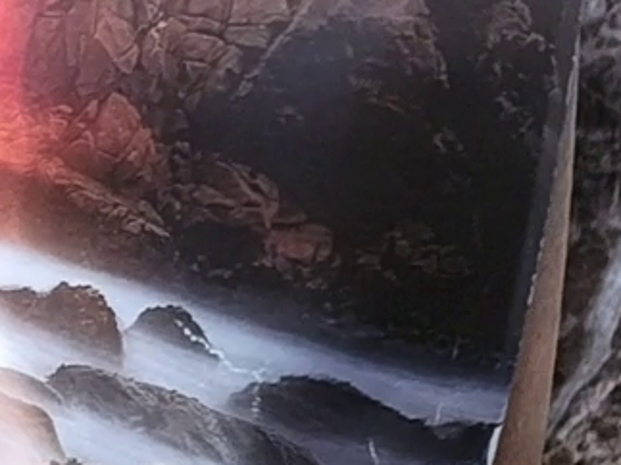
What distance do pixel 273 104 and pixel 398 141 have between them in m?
0.02

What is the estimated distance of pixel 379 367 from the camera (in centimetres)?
10.6

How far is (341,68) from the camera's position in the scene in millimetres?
108

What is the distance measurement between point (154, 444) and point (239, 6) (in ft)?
0.27

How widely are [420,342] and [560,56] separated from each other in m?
0.05

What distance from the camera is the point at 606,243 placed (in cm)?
10.0

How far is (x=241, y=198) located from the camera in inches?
4.46

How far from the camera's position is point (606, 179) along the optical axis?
99mm

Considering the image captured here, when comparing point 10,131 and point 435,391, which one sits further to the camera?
point 10,131

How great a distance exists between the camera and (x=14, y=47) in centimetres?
13.1

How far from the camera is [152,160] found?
0.12 meters

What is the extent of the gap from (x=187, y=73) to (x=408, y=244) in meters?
0.05

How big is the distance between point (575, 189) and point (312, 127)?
0.04 meters

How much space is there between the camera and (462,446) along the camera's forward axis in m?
0.10

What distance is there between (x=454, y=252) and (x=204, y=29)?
0.197 feet

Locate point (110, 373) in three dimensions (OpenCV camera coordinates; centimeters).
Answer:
(-3.9, 2.7, 12.2)

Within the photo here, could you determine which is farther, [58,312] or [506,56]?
[58,312]

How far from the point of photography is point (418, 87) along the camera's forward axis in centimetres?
10.4

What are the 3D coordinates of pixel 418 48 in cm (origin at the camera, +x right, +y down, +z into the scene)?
(1.7, -3.0, 10.4)

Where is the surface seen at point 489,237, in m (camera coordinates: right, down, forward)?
(0.028, 0.001, 0.101)
